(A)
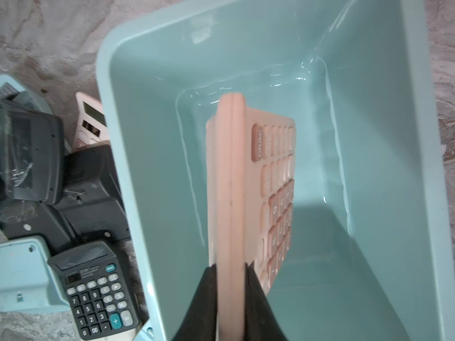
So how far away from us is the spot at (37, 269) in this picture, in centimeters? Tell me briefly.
Roughly 32.1cm from the viewpoint.
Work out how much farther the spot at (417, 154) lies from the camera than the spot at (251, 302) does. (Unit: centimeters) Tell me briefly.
Looks like 5.0cm.
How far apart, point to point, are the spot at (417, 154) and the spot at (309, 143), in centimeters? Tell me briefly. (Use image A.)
Around 14.4cm.
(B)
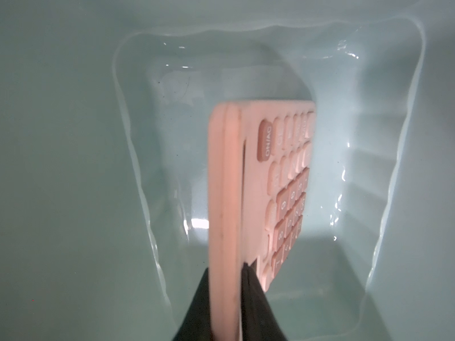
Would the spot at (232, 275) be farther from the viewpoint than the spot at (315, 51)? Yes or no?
no
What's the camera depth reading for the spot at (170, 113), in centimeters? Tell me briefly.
About 15.6cm.
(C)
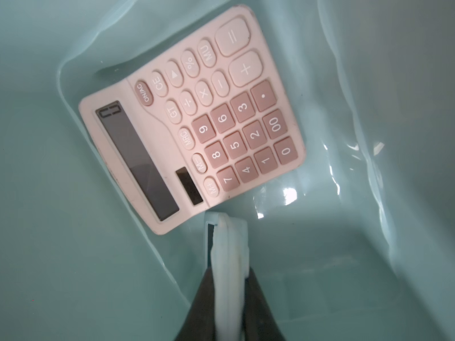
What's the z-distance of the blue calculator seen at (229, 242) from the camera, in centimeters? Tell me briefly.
Maybe 7.9cm.
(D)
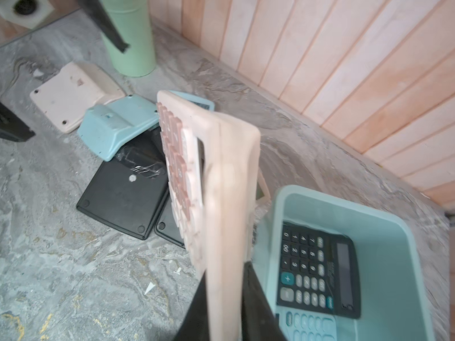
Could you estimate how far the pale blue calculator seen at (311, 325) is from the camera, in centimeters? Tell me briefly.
About 31.6cm.
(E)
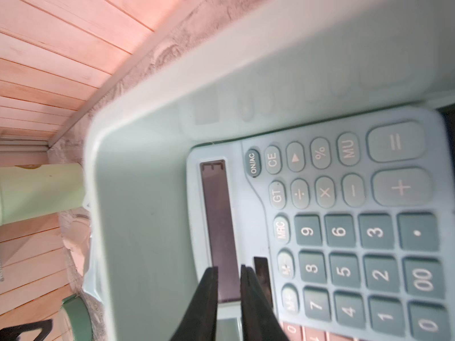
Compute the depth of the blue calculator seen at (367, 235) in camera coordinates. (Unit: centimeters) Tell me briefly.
I'd estimate 10.2cm.
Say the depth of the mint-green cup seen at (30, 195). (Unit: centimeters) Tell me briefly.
Roughly 38.0cm from the viewpoint.
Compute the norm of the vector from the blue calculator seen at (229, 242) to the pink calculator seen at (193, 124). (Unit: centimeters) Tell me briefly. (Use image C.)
Best guess: 9.3cm.
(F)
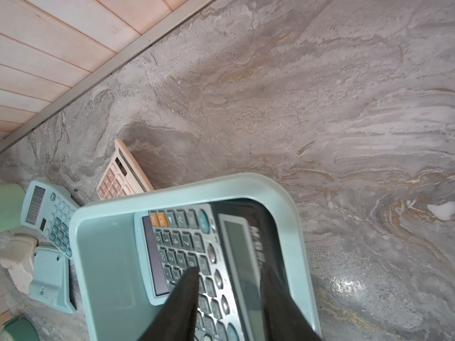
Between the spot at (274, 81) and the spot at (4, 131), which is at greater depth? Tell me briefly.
Farther: the spot at (4, 131)
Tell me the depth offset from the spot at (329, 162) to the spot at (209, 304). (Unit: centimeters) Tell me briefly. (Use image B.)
-10.8cm.
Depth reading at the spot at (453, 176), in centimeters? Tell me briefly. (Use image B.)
10.8cm.
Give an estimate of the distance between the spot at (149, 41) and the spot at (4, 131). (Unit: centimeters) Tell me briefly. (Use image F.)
roughly 48.8cm
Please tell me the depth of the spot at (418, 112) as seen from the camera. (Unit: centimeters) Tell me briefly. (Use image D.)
39.8cm or so.
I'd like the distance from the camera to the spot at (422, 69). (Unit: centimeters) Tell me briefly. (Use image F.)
18.8cm or so.
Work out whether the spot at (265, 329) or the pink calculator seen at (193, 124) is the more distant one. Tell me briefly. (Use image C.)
The pink calculator seen at (193, 124) sits farther back.
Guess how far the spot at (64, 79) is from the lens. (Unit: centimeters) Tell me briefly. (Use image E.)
Its depth is about 38.8cm.
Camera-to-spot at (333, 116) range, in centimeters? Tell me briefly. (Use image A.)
I'd estimate 23.0cm.
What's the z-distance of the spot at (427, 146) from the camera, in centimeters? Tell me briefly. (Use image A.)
Looks like 11.3cm.
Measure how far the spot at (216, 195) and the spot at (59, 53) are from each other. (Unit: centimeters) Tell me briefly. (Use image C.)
approx 13.9cm
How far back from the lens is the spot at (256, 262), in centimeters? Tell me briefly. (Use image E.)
Roughly 13.5cm.
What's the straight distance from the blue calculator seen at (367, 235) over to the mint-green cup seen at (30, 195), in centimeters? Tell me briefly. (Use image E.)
I get 53.9cm.
